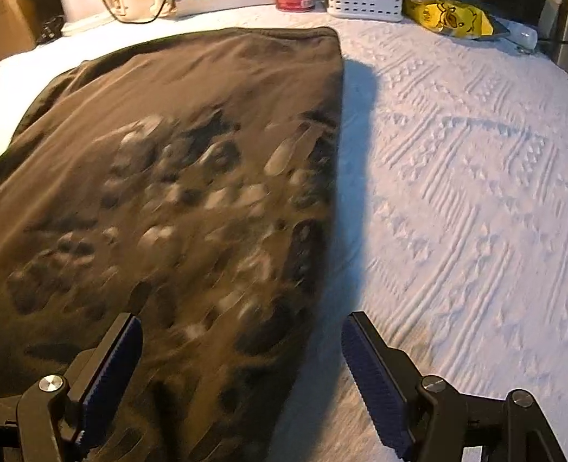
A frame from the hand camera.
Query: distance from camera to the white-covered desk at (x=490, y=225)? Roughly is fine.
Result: 17cm
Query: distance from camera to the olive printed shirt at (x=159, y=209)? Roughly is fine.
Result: 15cm
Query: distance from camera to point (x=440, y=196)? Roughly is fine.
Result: 18cm
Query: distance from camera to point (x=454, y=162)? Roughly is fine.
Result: 20cm
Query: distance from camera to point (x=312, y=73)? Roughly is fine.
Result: 22cm
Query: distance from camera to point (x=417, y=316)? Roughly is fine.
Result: 14cm
